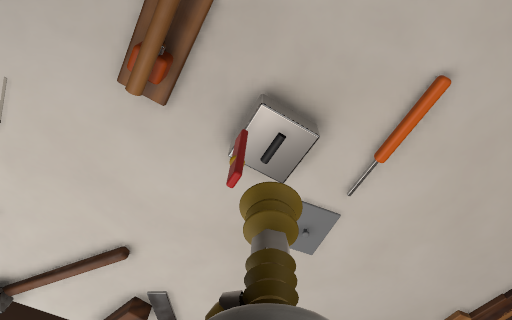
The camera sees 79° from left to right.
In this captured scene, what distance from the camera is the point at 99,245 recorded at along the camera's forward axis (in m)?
0.764

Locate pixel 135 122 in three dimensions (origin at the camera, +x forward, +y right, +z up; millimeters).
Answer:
(586, -226, 70)

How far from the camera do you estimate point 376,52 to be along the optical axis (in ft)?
1.649

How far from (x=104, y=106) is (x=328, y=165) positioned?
17.20 inches

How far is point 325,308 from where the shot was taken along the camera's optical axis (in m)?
0.855

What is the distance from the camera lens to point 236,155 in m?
0.438

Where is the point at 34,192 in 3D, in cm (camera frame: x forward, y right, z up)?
(68.6, -48.6, -7.1)

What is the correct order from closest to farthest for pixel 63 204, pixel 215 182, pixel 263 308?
pixel 263 308, pixel 215 182, pixel 63 204

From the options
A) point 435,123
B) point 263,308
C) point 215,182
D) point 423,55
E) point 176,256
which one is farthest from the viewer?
point 176,256

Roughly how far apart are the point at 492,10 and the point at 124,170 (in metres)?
0.693

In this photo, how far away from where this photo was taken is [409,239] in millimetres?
710

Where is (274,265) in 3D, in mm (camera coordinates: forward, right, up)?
(90, 5, -30)

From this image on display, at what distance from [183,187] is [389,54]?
0.461 metres

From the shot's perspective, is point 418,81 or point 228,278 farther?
point 228,278

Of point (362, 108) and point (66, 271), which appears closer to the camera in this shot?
point (362, 108)

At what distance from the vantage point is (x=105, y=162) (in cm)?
63.6

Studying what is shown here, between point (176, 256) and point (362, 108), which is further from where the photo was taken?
point (176, 256)

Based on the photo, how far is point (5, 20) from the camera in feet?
1.646

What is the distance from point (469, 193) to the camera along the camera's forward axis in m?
0.637

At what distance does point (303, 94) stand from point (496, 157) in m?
0.391

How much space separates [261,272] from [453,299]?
0.945m

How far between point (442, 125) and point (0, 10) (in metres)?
0.764

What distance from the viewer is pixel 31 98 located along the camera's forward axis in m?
0.570
